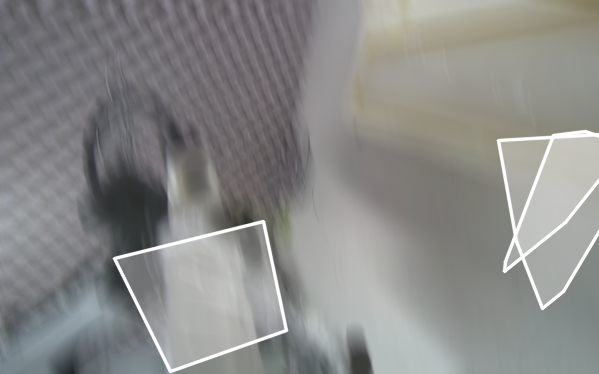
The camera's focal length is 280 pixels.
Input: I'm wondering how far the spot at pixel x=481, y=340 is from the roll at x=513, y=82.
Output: 16.1 cm
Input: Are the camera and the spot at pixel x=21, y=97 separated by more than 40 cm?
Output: yes
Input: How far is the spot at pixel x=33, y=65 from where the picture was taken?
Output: 52.8 cm
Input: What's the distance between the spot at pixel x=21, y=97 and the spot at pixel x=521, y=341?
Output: 78.0 cm
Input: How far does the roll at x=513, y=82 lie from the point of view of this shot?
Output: 14.7 cm
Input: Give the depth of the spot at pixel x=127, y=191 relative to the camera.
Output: 29.7 cm
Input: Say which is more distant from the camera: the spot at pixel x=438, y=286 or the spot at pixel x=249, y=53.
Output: the spot at pixel x=249, y=53
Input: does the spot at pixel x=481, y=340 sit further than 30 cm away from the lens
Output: no
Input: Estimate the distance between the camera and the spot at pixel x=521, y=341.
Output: 16.5 cm
